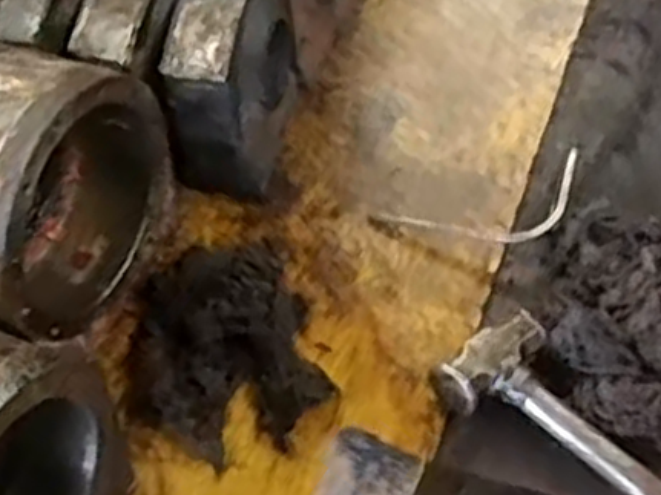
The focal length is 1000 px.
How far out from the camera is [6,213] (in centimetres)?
68.8

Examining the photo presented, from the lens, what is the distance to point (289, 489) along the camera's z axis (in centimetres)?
79.4

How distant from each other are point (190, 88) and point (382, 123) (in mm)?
238

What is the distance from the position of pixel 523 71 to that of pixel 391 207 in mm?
225

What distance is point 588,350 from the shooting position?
0.814 m

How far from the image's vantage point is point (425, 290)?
88.3 cm

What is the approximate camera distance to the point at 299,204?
0.957 m

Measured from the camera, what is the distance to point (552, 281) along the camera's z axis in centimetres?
88.4

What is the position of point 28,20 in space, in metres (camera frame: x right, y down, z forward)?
(-0.264, -0.198, 0.866)

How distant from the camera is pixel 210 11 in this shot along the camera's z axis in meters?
0.845

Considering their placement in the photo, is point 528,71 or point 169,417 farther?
point 528,71

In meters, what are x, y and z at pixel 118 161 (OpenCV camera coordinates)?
(-0.184, -0.075, 0.865)

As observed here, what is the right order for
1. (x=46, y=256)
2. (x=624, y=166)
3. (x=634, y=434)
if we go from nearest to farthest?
(x=634, y=434), (x=46, y=256), (x=624, y=166)

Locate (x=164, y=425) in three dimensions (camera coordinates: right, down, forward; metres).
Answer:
(-0.136, 0.146, 0.815)

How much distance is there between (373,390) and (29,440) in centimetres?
27.3

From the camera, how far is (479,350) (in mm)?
808

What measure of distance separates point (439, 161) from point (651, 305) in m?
0.253

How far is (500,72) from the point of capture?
105.5cm

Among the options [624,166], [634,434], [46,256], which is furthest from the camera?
[624,166]

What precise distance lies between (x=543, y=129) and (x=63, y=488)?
0.572 meters

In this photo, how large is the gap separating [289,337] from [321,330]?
3.2cm

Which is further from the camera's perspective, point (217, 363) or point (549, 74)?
point (549, 74)

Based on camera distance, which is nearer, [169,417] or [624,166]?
[169,417]
